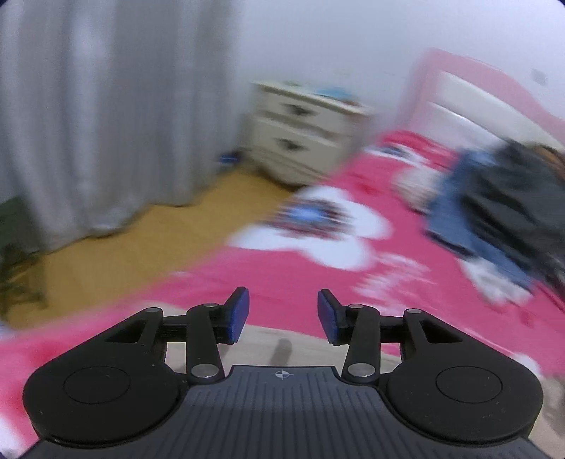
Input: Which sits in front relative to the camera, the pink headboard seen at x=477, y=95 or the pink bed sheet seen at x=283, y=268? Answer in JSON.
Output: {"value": "pink bed sheet"}
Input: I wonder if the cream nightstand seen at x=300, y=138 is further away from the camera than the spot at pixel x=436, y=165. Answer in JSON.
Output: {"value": true}
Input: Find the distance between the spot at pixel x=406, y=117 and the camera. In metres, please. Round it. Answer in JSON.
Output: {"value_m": 1.21}
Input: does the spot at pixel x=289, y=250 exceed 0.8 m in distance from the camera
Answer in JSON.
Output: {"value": false}
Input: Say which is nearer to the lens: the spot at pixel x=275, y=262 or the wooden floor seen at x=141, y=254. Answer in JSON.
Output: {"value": "spot at pixel x=275, y=262"}
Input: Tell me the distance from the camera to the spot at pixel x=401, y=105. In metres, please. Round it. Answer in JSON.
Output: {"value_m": 1.23}
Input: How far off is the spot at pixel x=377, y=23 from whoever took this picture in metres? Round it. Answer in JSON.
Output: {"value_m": 1.03}
